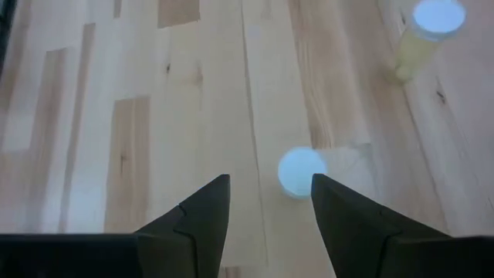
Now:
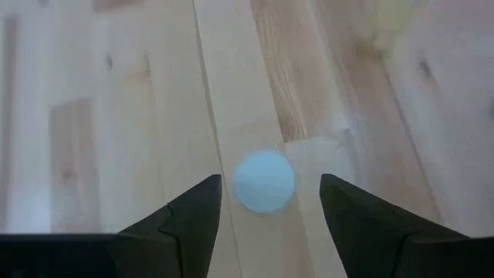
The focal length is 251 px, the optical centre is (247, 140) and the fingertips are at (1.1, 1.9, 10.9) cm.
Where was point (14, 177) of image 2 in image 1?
[79, 156]
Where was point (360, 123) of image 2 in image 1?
[381, 139]
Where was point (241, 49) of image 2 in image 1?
[281, 65]
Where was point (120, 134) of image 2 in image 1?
[171, 128]
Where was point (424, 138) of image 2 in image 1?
[436, 156]
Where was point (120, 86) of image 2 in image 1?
[175, 89]
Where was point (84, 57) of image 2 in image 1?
[146, 62]
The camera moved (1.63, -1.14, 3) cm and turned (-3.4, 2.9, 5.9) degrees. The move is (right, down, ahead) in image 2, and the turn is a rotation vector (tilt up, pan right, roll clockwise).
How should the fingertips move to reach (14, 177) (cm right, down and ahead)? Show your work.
Match in image 1: (79, 156)
Lens distortion: small
Without the rotation = (79, 156) rotated by (3.4, -2.9, -5.9) degrees = (63, 160)
Shift in x = 63 - 14 = 49 px
Pixels from centre = 63 - 247 = -184 px
Depth = (focal length * move right - pixels from centre * move ahead) / shift = (251 * 1.63 - (-184) * 3) / 49 = (409.13 - (-552)) / 49 = 961.13 / 49 = 19.6 cm
Right of the camera: about -18.5 cm
Down from the camera: about 3.0 cm
From the fingertips = (right, down, depth) - fingertips = (-18.5, 3.0, 19.6) - (1.1, 1.9, 10.9) = (-19.6, 1.1, 8.7) cm
Is that point where the fingertips would close? no
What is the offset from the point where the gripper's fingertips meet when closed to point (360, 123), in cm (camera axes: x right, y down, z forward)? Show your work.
Match in image 1: (381, 139)
Lens distortion: small, but the shift is too small to rely on once the turn is undone
Depth: about 16.5 cm
Right of the camera = (x - centre x) * depth / focal length = (360 - 247) * 16.5 / 251 = 7.4 cm
Down from the camera = (y - centre y) * depth / focal length = (123 - 140) * 16.5 / 251 = -1.1 cm
From the fingertips = (right, down, depth) - fingertips = (7.4, -1.1, 16.5) - (1.1, 1.9, 10.9) = (6.3, -3.0, 5.6) cm
Is that point where the fingertips would close? no
